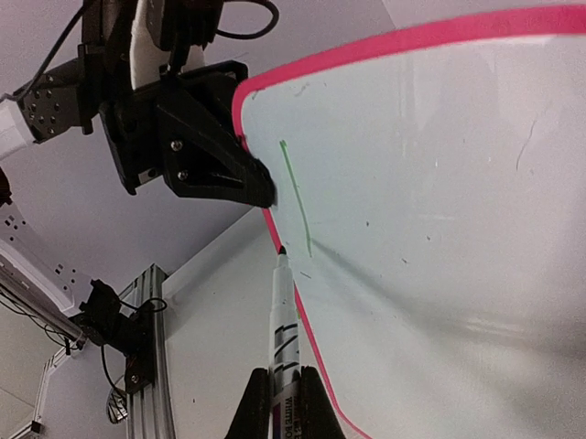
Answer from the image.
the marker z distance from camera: 105 mm
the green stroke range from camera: 128 mm
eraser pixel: can't see any eraser
